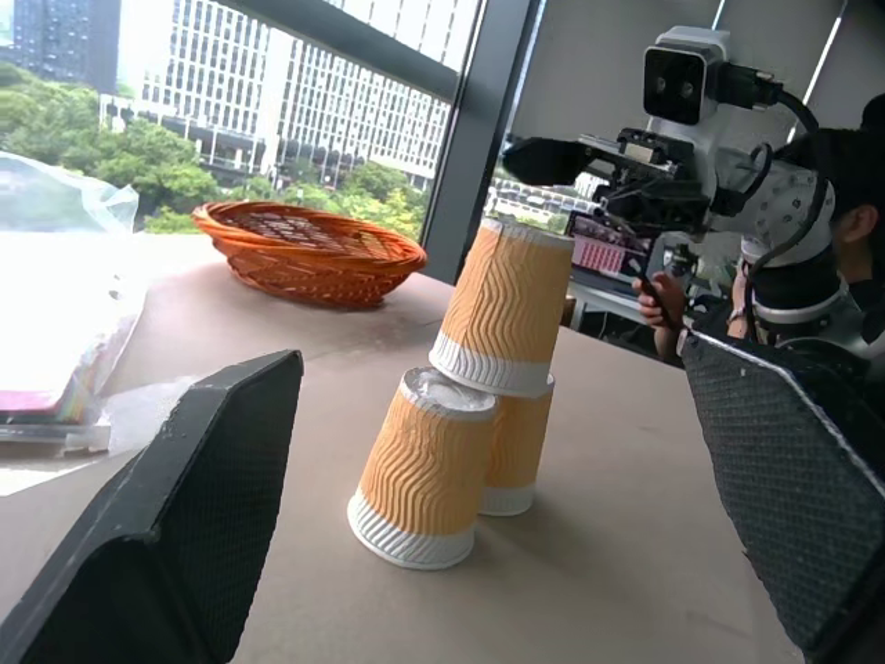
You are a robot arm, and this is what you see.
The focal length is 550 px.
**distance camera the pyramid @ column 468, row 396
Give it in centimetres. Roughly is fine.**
I'd estimate 29 centimetres.

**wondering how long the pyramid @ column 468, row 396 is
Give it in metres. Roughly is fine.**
Somewhere around 0.18 metres.

